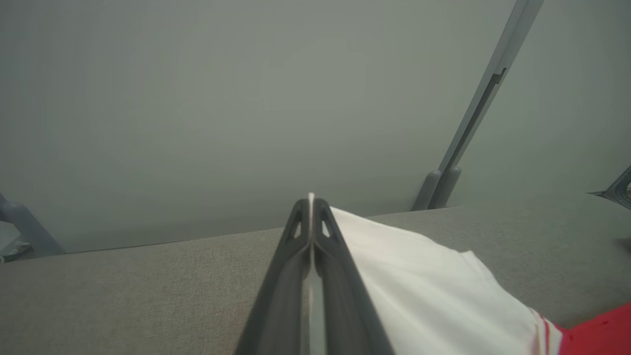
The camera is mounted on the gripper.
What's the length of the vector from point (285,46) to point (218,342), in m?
0.319 m

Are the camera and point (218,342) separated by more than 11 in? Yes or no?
no

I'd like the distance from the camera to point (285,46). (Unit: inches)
11.8 in

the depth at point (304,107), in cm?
35.7 cm

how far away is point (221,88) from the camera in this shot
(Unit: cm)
31.5 cm

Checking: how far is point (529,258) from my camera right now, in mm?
275 mm

